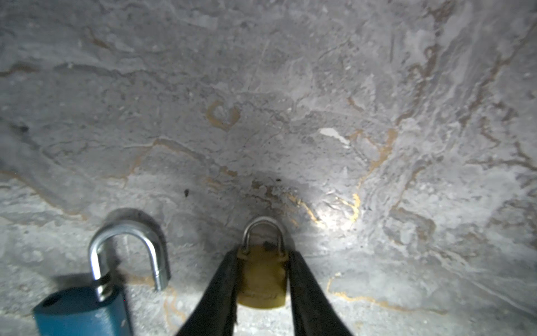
Q1. If the brass padlock near (261,289) drifted to the right in the image and the blue padlock near (81,310) didn't move, would the two get closer horizontally?
A1. no

Q2. To shift the view from the blue padlock near (81,310) toward the brass padlock near (261,289), should the camera pan left or right?
A2. right

